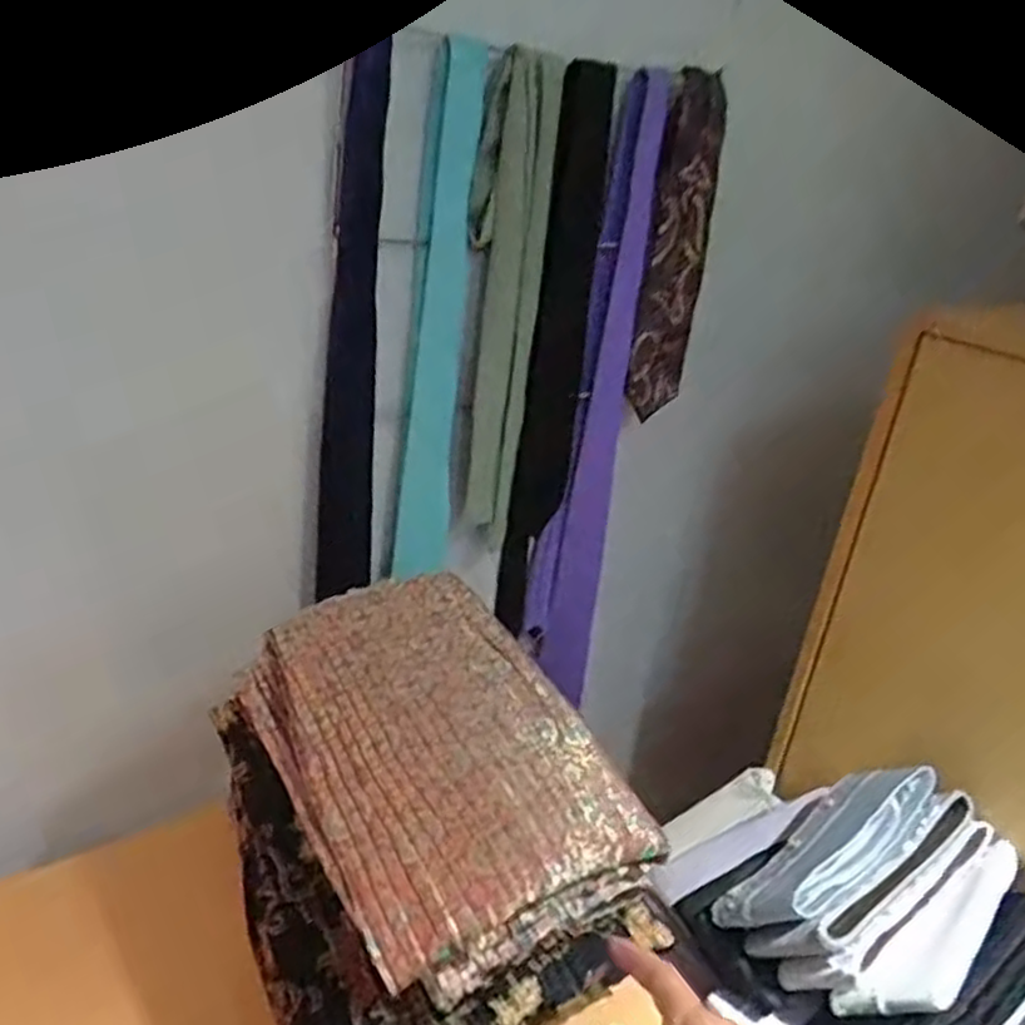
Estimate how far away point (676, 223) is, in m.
0.89
